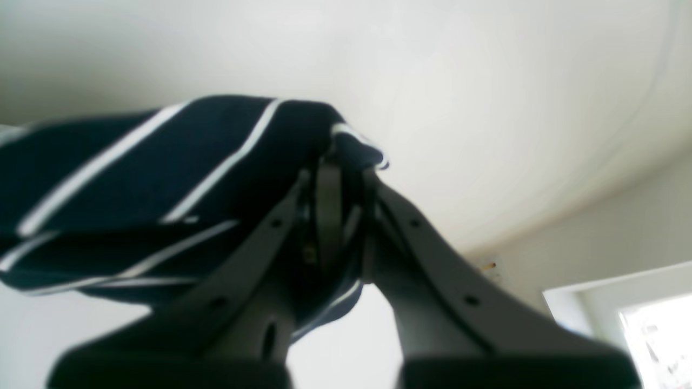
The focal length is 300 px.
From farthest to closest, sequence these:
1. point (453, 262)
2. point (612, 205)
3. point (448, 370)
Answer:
point (612, 205) > point (453, 262) > point (448, 370)

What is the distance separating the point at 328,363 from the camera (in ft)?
1.54

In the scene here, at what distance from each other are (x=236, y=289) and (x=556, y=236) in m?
1.30

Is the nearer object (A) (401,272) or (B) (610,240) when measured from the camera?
(A) (401,272)

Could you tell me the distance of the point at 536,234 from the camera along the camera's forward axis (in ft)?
3.77

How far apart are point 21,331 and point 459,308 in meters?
0.57

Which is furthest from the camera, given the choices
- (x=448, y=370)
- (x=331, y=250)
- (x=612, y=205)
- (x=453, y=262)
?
(x=612, y=205)

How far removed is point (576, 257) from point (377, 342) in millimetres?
909

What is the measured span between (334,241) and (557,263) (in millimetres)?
1275

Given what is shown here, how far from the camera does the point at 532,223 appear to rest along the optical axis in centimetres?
112.2

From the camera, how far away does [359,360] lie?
0.49m

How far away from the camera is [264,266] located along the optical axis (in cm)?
6.8

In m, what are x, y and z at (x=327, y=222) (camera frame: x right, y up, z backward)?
(-0.006, -0.009, -0.097)

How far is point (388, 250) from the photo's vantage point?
8.5 cm

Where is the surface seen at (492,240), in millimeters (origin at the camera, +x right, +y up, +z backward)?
(608, -192, -1241)

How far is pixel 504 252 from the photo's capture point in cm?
125.6

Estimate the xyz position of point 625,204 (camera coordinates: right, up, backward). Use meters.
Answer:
(0.864, -0.030, -0.908)

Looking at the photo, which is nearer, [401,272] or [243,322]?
[243,322]

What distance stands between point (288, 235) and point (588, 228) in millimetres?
1242

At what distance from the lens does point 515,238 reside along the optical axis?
123.6 cm

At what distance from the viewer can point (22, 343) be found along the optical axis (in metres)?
0.37

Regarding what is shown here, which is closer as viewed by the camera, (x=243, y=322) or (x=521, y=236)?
(x=243, y=322)
